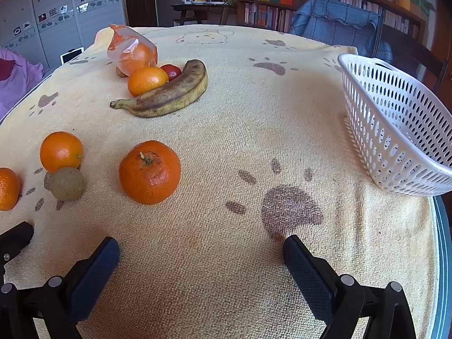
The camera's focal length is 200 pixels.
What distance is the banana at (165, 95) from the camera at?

The depth is 17.0 cm.

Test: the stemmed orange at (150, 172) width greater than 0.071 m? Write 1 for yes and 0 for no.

0

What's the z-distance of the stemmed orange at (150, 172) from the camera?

About 11.1 cm.

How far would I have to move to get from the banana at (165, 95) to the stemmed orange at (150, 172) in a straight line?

Around 9.4 cm, point to point.

